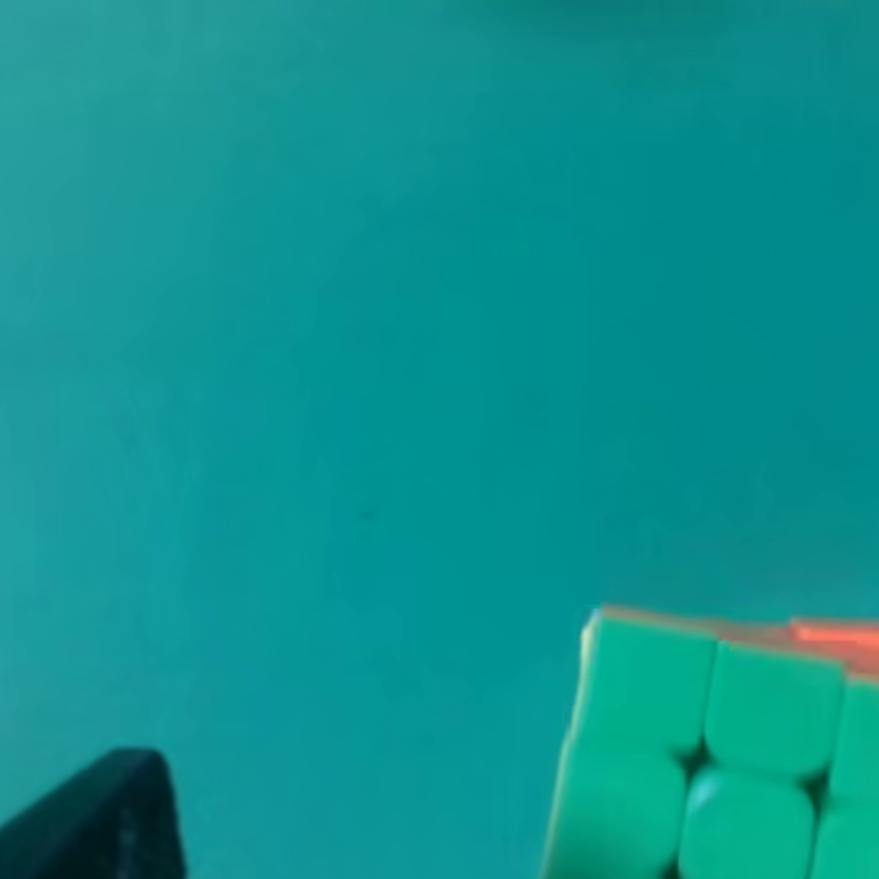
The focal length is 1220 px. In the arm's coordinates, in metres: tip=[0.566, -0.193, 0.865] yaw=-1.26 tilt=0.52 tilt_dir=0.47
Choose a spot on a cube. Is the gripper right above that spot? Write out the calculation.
Cube: pixel (749, 825)
Where the gripper would land: (642, 737)
Gap right in the picture ~ 0.014 m
Gap up in the picture ~ -0.012 m
Picture right, in the arm's axes = (cos(yaw), sin(yaw)) = (cos(-1.26), sin(-1.26)) = (0.306, -0.952)
Picture up, in the arm's axes = (-sin(yaw), cos(yaw)) = (0.952, 0.306)
Move = gap right * picture right + gap up * picture up = 0.014 * (0.306, -0.952) + (-0.012) * (0.952, 0.306) = (-0.007, -0.017) m
Goal = tip + move = (0.566, -0.193) + (-0.007, -0.017) = (0.559, -0.210) m
Length of the move = sqrt((-0.007)**2 + (-0.017)**2) = 0.018 m
Lined up (within 0.02 m)? 0.018 < 0.02, so yes
